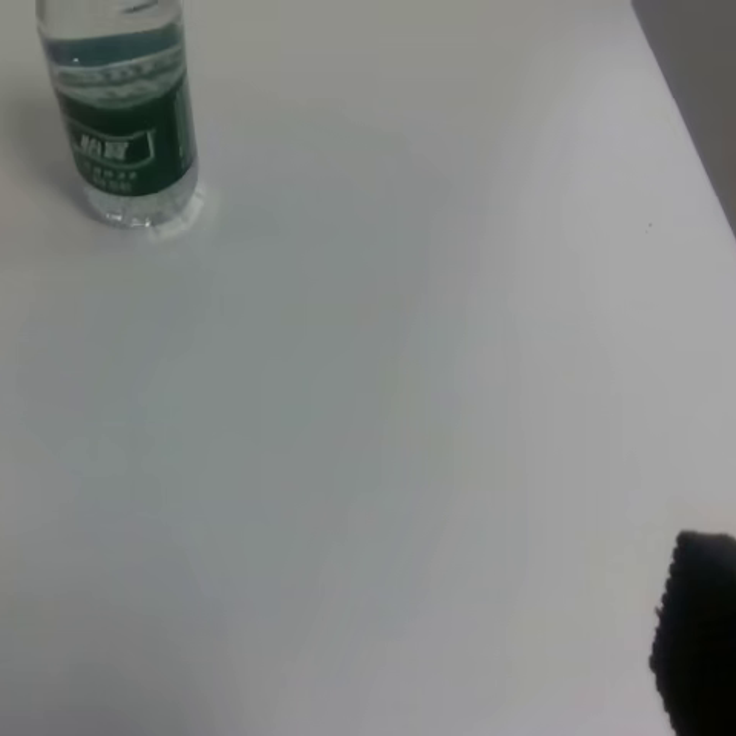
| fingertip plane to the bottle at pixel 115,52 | 0.313 meters |
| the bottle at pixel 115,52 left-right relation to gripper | Left |
